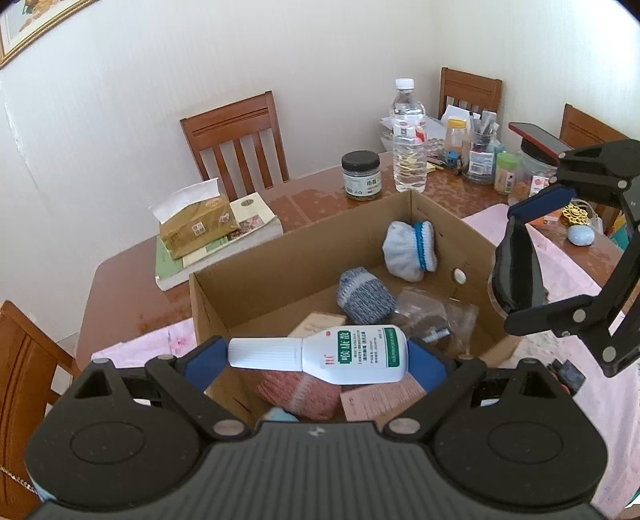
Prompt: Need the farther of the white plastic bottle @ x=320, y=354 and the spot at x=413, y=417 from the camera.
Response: Looks like the white plastic bottle @ x=320, y=354.

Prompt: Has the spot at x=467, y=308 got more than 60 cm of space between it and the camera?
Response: no

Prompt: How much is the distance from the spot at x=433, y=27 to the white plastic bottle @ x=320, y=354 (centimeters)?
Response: About 168.8 cm apart.

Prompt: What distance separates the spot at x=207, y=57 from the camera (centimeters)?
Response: 88.3 cm, roughly.

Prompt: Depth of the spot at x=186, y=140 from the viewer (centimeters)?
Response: Looks like 105.9 cm.

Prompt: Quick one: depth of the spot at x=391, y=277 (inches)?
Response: 15.4 in.

